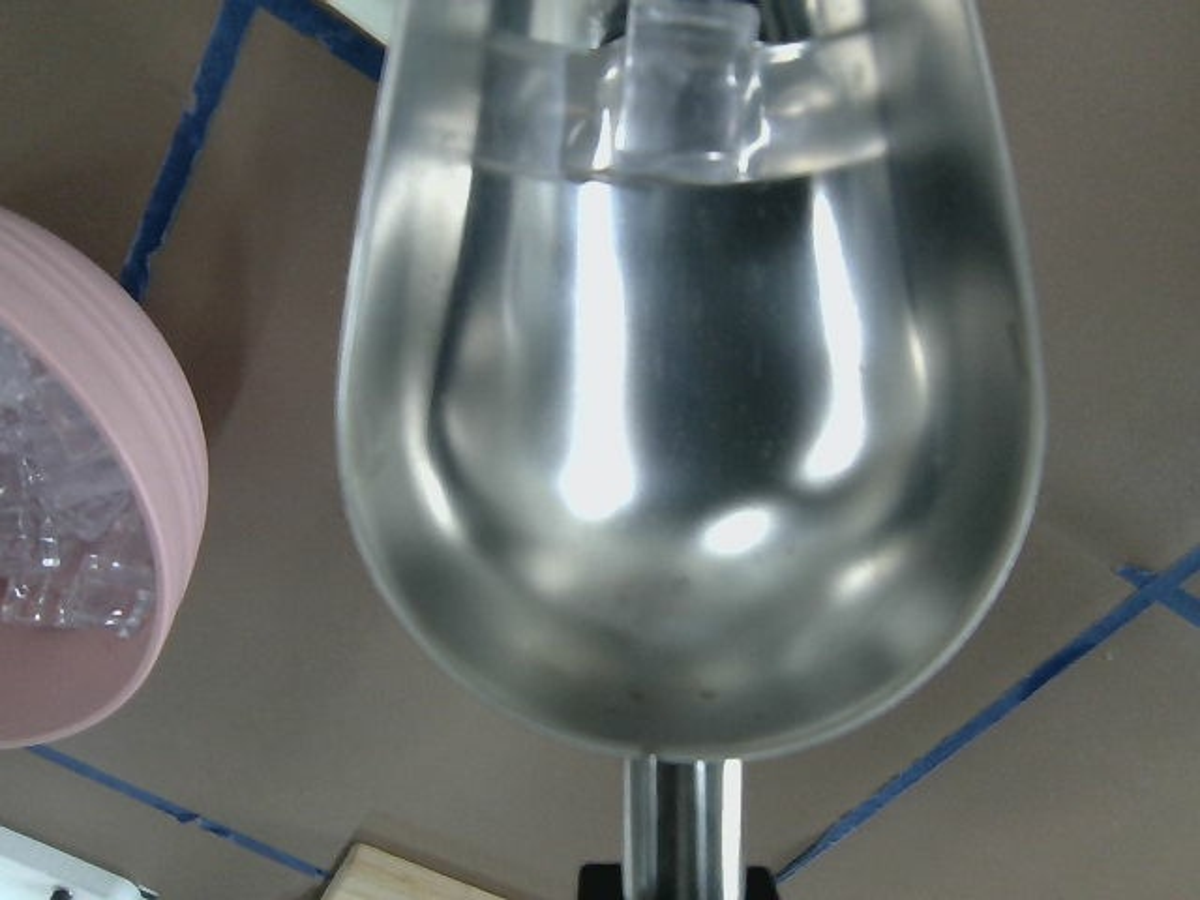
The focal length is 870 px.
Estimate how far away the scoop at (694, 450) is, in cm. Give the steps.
Real size ≈ 12.4 cm
Edges: (340, 450), (1039, 450)
Size in the image = 1039 - 340 = 699 px
Depth = focal length · real size / size in the image = 870 · 12.4 / 699 = 15.4 cm
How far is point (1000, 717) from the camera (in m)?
0.388
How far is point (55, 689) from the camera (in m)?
0.315
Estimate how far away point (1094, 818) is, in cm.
41.6
